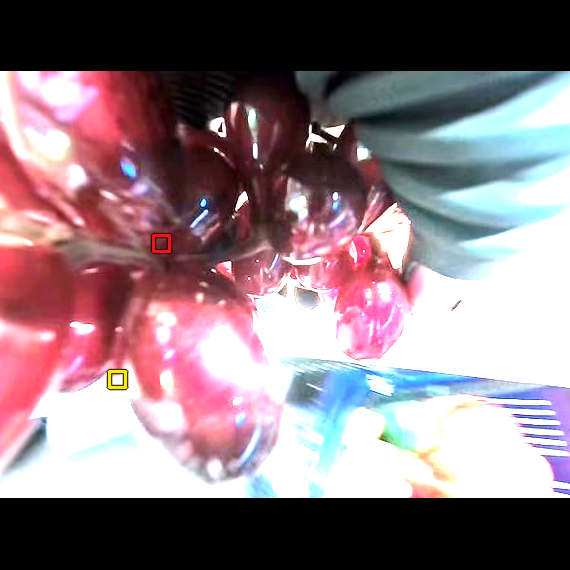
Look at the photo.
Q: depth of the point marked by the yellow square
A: 2.8 in
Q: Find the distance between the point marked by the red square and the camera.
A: 2.6 in
